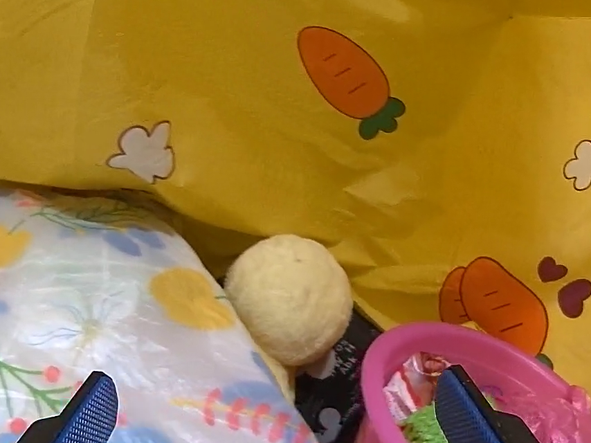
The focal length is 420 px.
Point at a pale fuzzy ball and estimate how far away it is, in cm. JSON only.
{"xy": [287, 287], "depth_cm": 42.1}
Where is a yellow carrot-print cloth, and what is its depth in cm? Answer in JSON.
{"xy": [533, 68], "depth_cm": 42.0}
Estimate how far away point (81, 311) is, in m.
0.30
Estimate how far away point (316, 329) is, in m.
0.43
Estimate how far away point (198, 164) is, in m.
0.40
